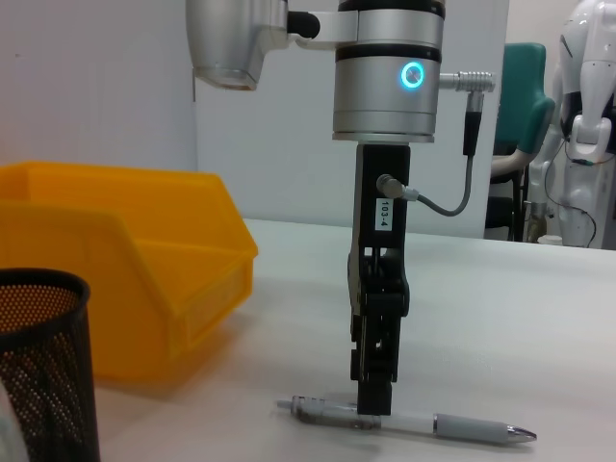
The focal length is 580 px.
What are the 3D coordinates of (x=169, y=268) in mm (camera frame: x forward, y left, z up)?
(480, 108, -28)

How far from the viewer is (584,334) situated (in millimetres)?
473

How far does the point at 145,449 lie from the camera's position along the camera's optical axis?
32.6 cm

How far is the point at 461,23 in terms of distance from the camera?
693 millimetres

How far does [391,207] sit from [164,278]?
252 millimetres

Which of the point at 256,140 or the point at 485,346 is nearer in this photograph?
the point at 485,346

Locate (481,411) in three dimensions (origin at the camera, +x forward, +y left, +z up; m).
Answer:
(0.365, -0.111, -0.110)

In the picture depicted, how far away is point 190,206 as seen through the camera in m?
0.468

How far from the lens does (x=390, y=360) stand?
30.2 centimetres

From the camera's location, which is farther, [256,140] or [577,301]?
[256,140]

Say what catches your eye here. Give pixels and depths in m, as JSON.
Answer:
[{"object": "pen holder", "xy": [38, 366], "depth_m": 0.239}, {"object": "yellow trash can", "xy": [115, 260], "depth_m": 0.351}]

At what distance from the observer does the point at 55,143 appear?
55.4 centimetres

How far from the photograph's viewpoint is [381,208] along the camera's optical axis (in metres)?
0.294

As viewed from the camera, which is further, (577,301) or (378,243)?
(577,301)

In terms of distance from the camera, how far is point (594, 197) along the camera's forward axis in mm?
1658

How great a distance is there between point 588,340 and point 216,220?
1.007 ft

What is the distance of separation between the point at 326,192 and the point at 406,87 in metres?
0.507

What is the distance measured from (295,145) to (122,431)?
1.666 feet
